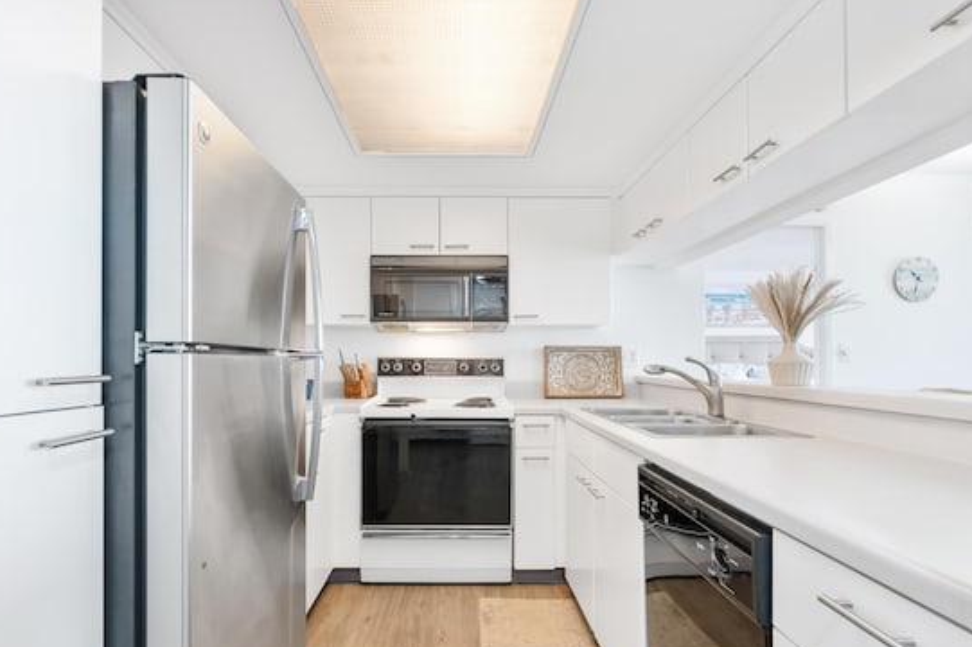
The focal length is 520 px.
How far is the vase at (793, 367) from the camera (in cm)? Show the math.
Endpoints: (767, 364), (814, 364)
True size ~ 16.4 cm
Apparent size = 814 - 767 = 47 px
Depth = focal length * true size / apparent size = 520 * 16.4 / 47 = 181.4 cm
